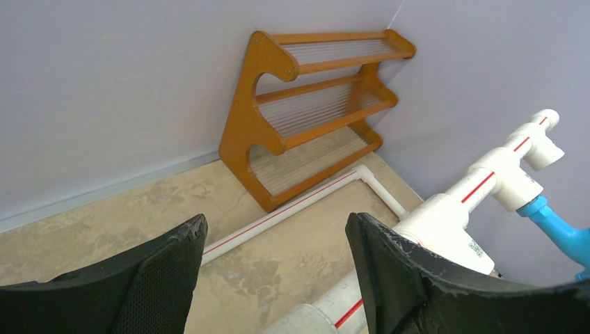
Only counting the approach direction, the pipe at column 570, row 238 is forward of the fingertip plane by 0.057 meters.
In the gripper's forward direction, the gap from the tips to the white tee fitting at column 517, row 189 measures 0.096 meters.
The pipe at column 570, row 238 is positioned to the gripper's right.
